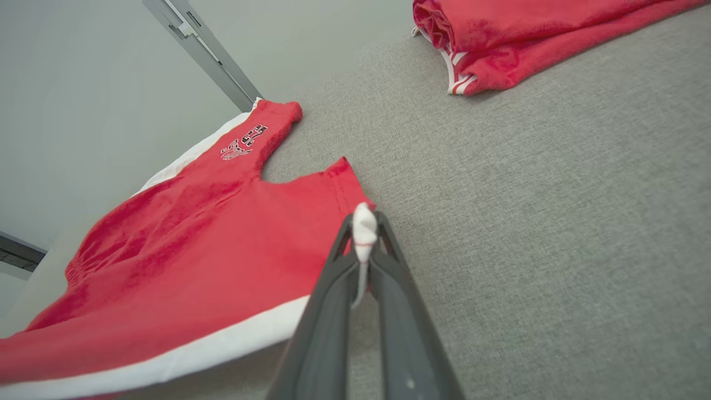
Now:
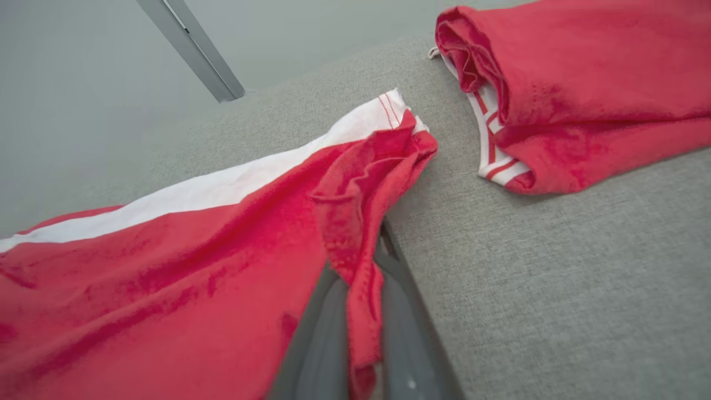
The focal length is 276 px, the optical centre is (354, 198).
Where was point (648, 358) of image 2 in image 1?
[557, 157]
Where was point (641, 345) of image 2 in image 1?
[553, 152]
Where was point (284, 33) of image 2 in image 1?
[297, 50]
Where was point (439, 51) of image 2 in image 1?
[417, 28]
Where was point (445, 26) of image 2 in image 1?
[418, 8]
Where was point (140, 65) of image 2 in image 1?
[182, 94]
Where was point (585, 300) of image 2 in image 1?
[517, 140]
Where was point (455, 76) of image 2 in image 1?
[429, 41]
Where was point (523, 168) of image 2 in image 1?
[473, 78]
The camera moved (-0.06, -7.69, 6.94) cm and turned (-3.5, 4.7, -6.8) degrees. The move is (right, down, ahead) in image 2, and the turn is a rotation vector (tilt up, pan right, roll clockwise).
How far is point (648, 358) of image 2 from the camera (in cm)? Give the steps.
In image 1: (557, 157)
Lens distortion: too large to triangulate
Estimated depth ≈ 9.2 cm
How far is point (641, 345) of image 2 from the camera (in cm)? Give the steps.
In image 1: (553, 152)
Lens distortion: too large to triangulate
Estimated depth ≈ 9.4 cm
